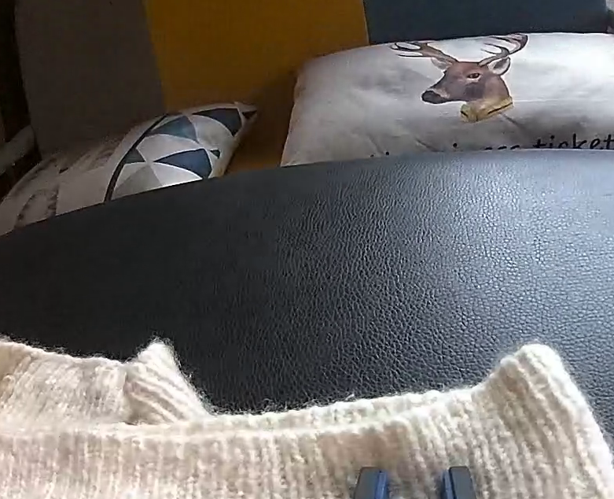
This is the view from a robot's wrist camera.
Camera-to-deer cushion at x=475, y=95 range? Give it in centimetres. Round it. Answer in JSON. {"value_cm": 50}
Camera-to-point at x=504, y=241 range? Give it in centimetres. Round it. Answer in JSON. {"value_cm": 19}
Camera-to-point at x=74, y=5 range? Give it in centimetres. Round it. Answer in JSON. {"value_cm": 79}
